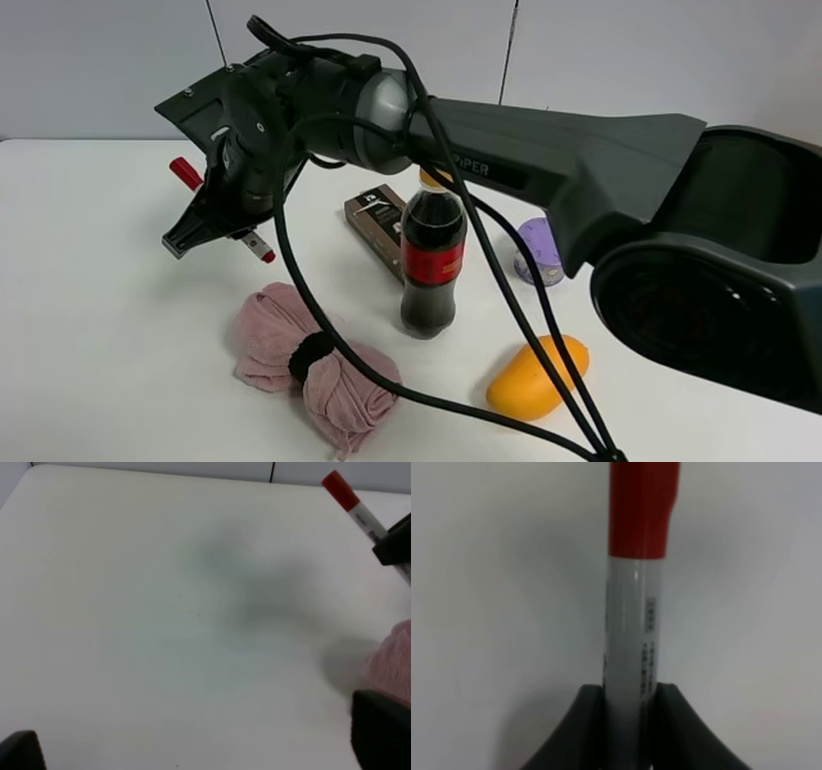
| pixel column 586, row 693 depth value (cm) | 10.9 |
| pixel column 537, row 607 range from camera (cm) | 22.9 |
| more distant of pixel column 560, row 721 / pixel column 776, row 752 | pixel column 776, row 752 |
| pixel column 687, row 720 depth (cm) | 9.5 |
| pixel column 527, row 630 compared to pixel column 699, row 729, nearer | pixel column 699, row 729 |
